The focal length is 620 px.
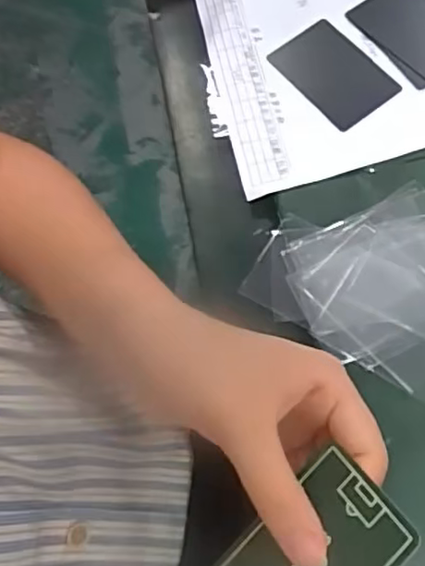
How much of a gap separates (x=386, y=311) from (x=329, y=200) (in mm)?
78

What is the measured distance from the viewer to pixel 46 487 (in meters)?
0.34

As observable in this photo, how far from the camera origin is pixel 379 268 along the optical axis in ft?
1.15

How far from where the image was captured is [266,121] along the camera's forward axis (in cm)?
40.4

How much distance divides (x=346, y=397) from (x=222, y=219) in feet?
0.57

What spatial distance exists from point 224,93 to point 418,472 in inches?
10.62

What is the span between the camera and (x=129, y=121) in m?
1.40

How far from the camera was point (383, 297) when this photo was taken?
1.129 feet

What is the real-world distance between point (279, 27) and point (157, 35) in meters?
0.10

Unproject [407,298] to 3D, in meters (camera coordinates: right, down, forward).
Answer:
(0.112, 0.008, 0.342)

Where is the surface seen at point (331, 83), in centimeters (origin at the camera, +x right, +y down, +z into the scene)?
(8.0, -13.4, 40.1)

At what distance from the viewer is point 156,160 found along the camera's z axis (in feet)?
4.48

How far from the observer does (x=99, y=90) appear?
1.42m

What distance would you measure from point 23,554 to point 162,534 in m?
0.08

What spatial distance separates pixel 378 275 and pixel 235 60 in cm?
18.7

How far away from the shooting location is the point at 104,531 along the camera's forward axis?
0.36 m

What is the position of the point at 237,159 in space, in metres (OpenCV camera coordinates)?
(0.019, -0.081, 0.402)

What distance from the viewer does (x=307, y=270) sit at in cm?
35.6

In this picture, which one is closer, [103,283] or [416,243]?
[103,283]
